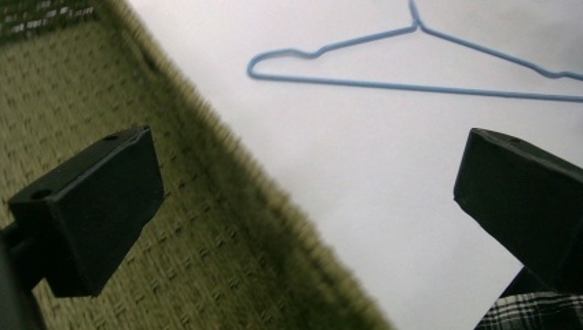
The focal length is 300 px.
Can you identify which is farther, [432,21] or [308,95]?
[432,21]

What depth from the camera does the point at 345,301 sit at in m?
0.078

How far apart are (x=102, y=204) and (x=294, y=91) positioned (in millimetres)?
235

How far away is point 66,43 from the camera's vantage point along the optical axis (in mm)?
282

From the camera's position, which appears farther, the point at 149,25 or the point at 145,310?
the point at 149,25

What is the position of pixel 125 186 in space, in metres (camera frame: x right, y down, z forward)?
(-0.040, 0.005, 0.072)

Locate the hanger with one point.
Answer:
(413,85)

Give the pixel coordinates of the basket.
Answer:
(227, 158)

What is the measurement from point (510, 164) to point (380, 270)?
0.148 meters

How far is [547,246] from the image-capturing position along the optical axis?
0.210 feet

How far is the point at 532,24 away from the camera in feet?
1.260

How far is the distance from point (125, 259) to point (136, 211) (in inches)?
5.36

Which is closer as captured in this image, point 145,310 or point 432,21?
point 145,310

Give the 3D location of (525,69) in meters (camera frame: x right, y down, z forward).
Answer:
(0.267, -0.108, 0.334)

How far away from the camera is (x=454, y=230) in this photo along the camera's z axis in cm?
22.2

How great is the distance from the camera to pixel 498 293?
0.200m

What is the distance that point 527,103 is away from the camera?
30.5cm

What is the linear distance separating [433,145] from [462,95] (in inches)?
3.22

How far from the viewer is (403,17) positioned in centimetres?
36.5
